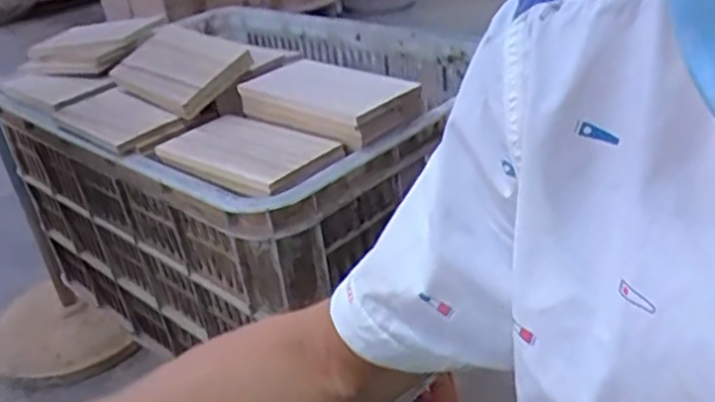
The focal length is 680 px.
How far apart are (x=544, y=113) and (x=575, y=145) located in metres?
0.017

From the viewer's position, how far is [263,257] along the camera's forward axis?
540mm

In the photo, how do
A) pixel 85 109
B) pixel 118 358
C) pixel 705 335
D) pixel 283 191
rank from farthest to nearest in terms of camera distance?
pixel 118 358 > pixel 85 109 > pixel 283 191 > pixel 705 335

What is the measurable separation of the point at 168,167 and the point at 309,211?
0.142m

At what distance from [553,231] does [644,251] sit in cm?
3.9

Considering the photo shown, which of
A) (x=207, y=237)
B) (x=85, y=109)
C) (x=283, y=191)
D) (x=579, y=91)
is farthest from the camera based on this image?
(x=85, y=109)

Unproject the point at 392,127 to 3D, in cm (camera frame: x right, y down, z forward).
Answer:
(3.1, -6.5, 59.2)

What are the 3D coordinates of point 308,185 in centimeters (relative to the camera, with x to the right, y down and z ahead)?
(-3.8, -1.2, 52.8)

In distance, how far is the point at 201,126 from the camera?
63.3cm

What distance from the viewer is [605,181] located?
246 mm

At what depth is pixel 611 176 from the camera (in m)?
0.244

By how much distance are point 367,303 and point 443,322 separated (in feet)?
0.140

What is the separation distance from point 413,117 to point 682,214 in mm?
404

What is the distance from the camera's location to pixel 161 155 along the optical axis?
604 mm

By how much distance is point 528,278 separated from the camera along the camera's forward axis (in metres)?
0.270

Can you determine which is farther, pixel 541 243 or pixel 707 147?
pixel 541 243

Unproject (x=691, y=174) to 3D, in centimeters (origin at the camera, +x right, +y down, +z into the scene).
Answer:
(11.0, -0.9, 22.2)

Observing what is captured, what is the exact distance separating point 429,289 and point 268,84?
39.7 centimetres

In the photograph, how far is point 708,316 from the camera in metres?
0.214

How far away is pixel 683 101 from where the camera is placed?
8.78 inches

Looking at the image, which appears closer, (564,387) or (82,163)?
(564,387)

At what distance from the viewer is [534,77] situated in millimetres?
259

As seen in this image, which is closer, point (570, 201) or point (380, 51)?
point (570, 201)
